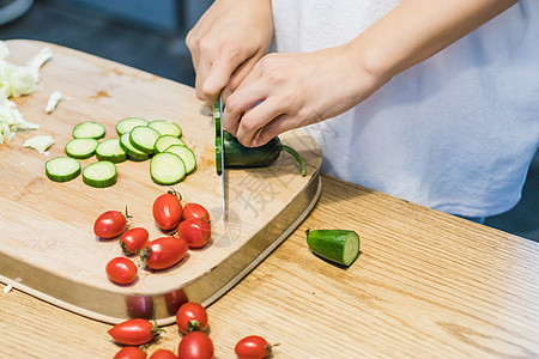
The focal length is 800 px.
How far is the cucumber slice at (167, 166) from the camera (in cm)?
75.4
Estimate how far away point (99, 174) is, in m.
0.749
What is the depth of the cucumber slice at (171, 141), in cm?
79.1
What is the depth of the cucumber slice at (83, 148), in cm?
79.5
